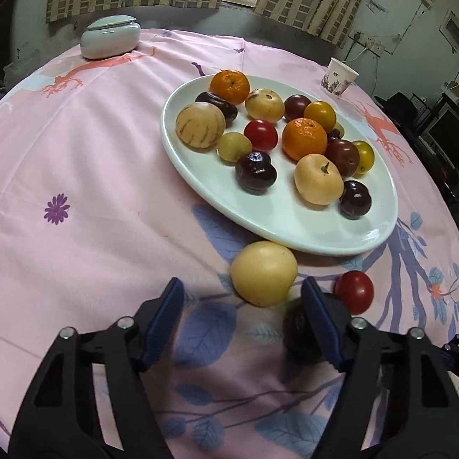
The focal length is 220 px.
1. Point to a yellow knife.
I can't see the yellow knife here.
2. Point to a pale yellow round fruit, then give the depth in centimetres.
x=263, y=273, 11.4 centimeters
